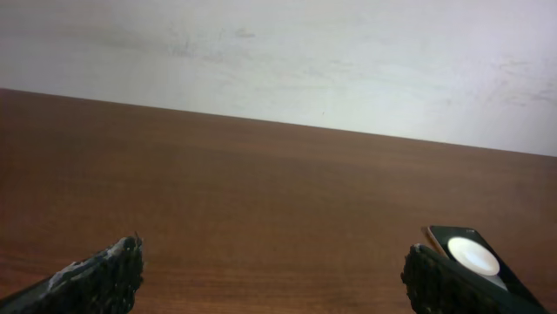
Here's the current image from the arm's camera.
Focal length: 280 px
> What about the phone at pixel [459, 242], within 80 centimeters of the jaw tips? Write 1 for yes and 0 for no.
1
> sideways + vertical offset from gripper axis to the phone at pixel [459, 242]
right by 23.0 centimeters, then down by 18.3 centimeters
